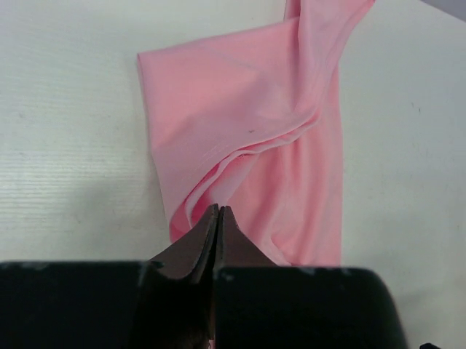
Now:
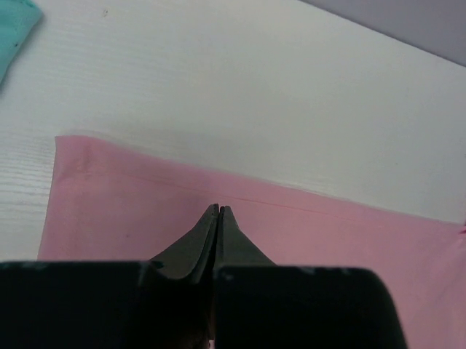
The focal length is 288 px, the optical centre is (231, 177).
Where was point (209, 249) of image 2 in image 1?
on the gripper
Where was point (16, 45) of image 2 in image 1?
out of view
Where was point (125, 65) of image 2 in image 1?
out of view
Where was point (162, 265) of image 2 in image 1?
on the gripper
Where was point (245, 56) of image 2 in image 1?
out of view
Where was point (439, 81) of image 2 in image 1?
out of view
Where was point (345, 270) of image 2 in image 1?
on the gripper
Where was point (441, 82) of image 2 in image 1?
out of view
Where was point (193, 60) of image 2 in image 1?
out of view
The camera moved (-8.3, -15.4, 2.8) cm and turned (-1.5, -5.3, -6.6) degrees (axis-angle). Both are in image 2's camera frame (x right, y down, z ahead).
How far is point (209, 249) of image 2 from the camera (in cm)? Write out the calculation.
Same point in image 1: it moves with the camera, so can't triangulate
Estimated depth ≈ 8.8 cm
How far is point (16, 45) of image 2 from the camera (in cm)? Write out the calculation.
Same point in image 1: out of view, so can't triangulate
Estimated depth ≈ 14.9 cm
